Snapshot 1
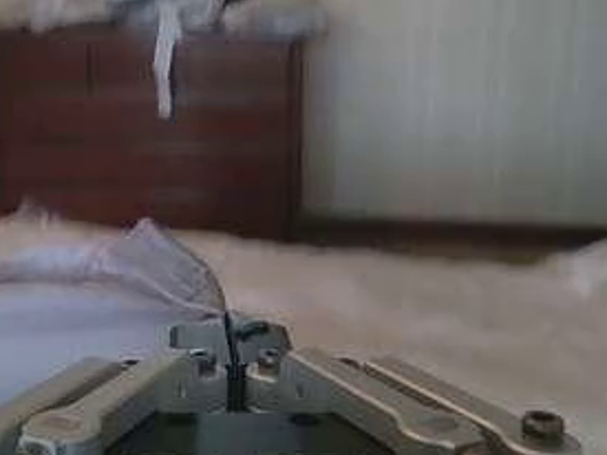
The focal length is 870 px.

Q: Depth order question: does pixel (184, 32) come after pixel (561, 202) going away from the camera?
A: no
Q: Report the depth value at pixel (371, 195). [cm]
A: 363 cm
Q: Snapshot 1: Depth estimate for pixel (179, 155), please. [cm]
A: 310 cm
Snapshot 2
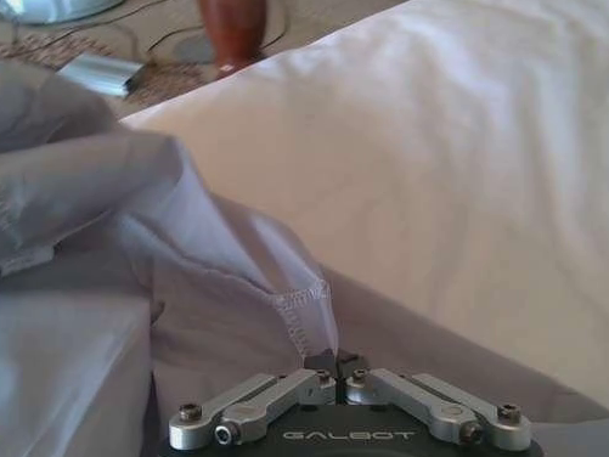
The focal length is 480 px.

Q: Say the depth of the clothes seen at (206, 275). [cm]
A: 25 cm
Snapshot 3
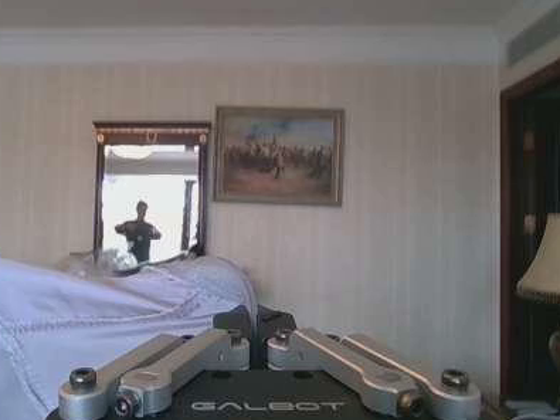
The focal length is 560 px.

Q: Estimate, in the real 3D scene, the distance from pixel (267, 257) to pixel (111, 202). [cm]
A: 105 cm
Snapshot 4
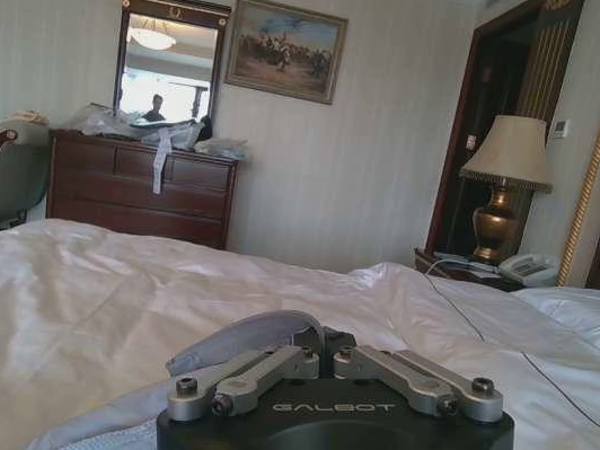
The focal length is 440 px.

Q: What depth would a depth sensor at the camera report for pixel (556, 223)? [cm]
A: 213 cm
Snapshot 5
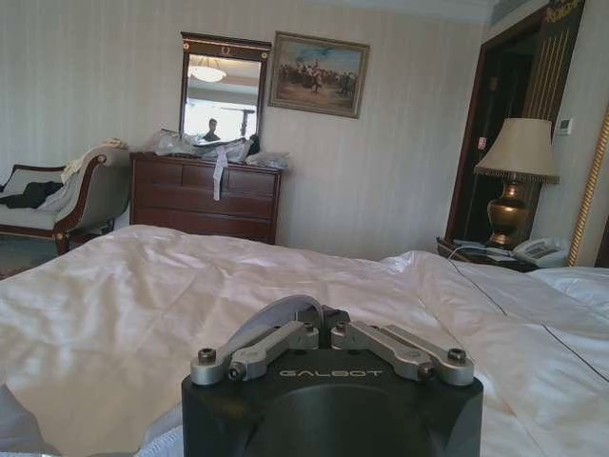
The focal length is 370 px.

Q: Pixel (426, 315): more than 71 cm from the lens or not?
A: yes
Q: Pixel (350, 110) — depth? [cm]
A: 330 cm
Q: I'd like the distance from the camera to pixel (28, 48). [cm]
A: 315 cm
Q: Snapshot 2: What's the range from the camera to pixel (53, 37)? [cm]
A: 190 cm
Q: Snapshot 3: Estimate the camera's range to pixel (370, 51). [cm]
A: 358 cm
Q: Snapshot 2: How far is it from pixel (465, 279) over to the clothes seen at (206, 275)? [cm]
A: 18 cm
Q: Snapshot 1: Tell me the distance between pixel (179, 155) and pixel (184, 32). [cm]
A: 45 cm
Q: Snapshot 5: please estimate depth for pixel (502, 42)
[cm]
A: 286 cm
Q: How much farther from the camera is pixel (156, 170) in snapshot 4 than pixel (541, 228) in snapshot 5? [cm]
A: 60 cm
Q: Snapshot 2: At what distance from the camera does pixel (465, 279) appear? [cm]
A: 32 cm
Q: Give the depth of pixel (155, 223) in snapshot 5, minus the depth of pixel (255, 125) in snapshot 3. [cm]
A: -58 cm
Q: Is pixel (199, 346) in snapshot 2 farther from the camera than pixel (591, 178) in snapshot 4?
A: no
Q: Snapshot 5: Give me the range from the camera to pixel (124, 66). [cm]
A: 319 cm
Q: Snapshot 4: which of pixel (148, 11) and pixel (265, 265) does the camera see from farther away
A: pixel (148, 11)
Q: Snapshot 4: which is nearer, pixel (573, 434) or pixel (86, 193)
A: pixel (573, 434)
